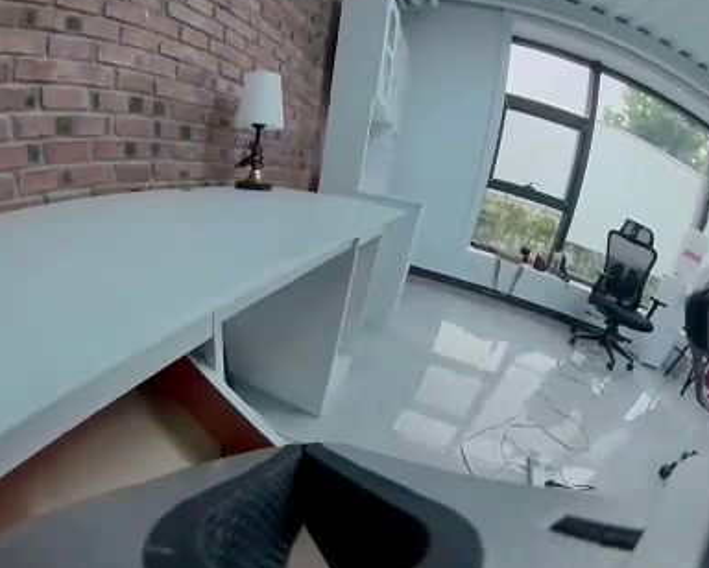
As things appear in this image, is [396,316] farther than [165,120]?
Yes

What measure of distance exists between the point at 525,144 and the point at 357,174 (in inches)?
87.51

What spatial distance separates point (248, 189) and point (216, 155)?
0.594 ft

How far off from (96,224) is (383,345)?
4.845ft

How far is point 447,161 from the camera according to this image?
2623mm

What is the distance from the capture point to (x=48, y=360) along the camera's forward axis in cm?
8.2

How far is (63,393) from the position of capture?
7.3 cm

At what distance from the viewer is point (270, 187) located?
37.26 inches

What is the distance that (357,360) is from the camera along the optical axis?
1.404 meters

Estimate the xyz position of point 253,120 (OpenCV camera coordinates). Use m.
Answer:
(-0.303, -0.535, 0.796)

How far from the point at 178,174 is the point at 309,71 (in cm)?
102.3

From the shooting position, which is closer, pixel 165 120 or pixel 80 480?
pixel 80 480

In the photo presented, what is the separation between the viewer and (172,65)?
58.6cm

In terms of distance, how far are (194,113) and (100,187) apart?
15.64 inches

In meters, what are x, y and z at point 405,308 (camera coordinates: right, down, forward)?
(0.393, 0.189, 2.158)

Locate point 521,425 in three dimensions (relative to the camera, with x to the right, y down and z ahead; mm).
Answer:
(821, 646, 1176)

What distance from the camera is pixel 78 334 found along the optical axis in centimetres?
10.4

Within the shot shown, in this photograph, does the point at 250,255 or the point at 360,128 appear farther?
the point at 360,128

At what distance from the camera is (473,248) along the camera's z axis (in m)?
2.950

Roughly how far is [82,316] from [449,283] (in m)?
3.090

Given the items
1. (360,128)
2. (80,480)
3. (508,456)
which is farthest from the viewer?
(360,128)

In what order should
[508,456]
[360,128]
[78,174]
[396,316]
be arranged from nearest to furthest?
1. [78,174]
2. [508,456]
3. [360,128]
4. [396,316]

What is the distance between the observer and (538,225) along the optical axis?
9.364ft
